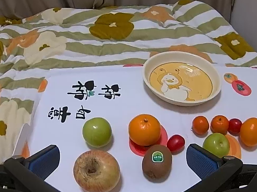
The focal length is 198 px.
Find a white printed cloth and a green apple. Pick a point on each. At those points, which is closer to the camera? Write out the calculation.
White printed cloth: pixel (125, 88), depth ≈ 47.5 cm
Green apple: pixel (97, 131), depth ≈ 34.0 cm
Comparison: 34.0 < 47.5
Closer: green apple
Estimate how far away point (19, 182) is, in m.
0.071
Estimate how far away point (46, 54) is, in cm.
92.5
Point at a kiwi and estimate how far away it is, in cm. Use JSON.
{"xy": [156, 163], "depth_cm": 29.8}
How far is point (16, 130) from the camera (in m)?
0.636
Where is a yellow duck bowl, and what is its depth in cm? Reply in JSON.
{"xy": [181, 82], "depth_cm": 47.2}
